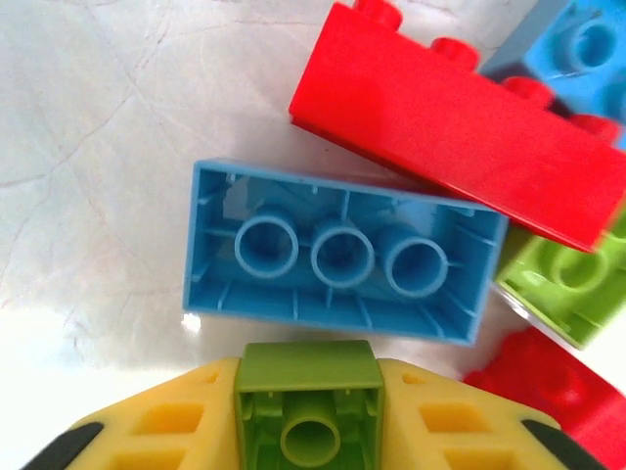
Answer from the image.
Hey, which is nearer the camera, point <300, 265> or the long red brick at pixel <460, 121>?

the long red brick at pixel <460, 121>

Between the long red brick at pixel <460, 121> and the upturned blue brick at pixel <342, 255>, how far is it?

1.5 inches

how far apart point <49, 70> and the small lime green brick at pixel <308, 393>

3.8 inches

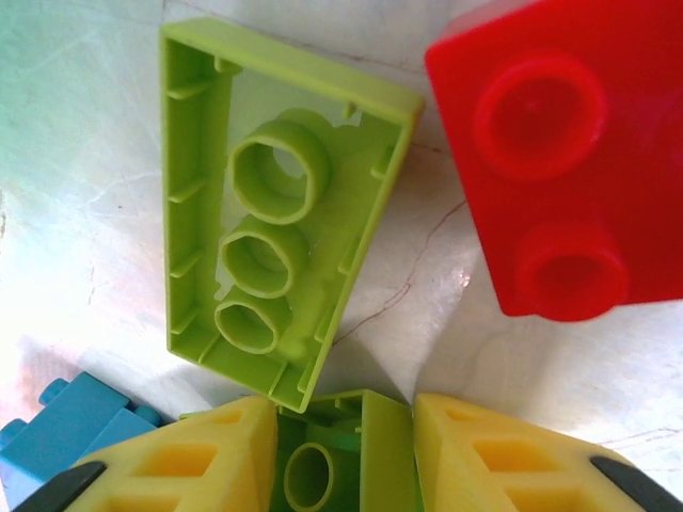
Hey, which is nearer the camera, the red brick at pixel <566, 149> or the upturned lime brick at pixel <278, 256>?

the red brick

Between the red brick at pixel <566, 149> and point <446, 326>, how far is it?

1.9 inches

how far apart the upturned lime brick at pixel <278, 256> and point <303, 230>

0.3 inches

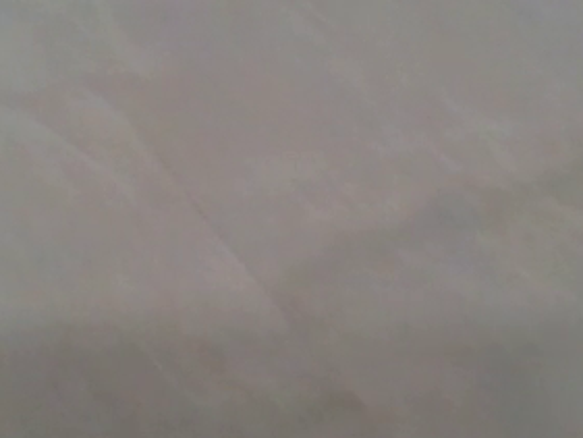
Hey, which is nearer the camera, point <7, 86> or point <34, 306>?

point <34, 306>

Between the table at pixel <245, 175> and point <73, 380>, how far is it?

2.2 inches

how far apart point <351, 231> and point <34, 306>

2.5 inches

